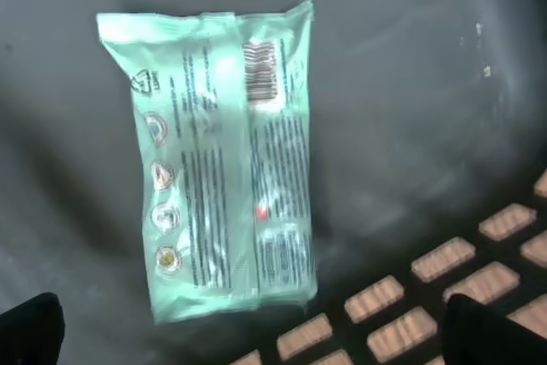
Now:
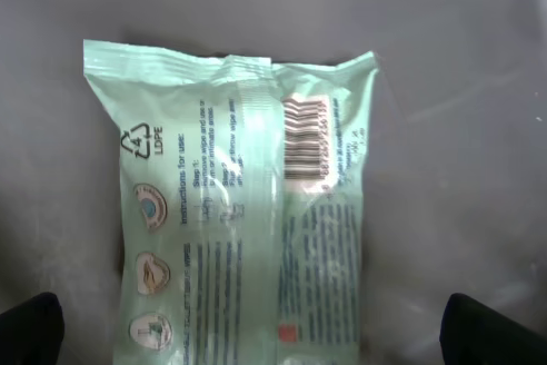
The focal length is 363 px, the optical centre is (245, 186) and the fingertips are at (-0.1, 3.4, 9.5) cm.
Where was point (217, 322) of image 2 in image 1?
[210, 206]
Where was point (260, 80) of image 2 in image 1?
[226, 30]
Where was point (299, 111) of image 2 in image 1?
[255, 50]
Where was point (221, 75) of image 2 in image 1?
[198, 29]
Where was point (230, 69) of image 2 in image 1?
[204, 24]
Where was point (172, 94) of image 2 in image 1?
[163, 47]
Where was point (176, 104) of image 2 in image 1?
[165, 54]
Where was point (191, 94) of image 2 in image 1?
[176, 46]
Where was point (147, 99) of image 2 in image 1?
[145, 53]
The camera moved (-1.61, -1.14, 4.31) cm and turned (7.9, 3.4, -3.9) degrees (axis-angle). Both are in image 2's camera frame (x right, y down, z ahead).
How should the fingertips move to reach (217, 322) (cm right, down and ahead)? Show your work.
Match in image 1: (210, 206)
Lens distortion: small
With the camera's turn undone = (210, 206) rotated by (-7.9, -3.4, 3.9) degrees = (184, 254)
Shift in y = 254 - 322 = -68 px
Pixels from centre = 254 - 186 = 68 px
Depth = (focal length · move down - pixels from centre · move ahead) / shift = (363 · (-1.14) - 68 · 4.31) / (-68) = (-413.82 - 293.08) / (-68) = -706.9 / (-68) = 10.4 cm
Right of the camera = (x - centre x) · depth / focal length = (217 - 245) · 10.4 / 363 = -0.8 cm
Down from the camera = (y - centre y) · depth / focal length = (322 - 186) · 10.4 / 363 = 3.9 cm
Offset = (right, down, depth) - fingertips = (-0.8, 3.9, 10.4) - (-0.1, 3.4, 9.5) = (-0.7, 0.5, 0.9) cm
Is that point where the fingertips would close? maybe
